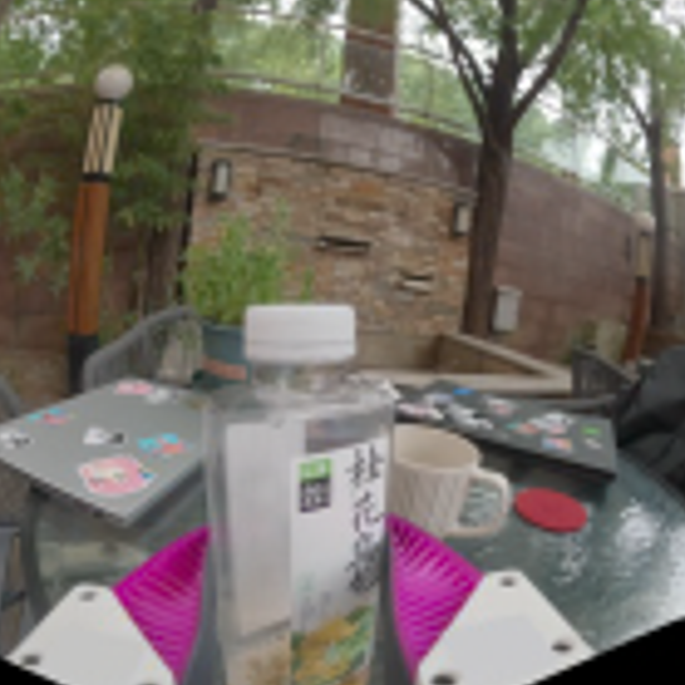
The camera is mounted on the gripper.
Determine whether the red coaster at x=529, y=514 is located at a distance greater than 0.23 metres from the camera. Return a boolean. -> true
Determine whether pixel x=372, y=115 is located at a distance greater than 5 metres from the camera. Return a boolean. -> false
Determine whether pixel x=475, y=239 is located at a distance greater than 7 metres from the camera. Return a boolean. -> false
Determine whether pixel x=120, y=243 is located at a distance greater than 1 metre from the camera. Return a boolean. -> true
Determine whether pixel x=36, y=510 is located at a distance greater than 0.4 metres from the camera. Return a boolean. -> false
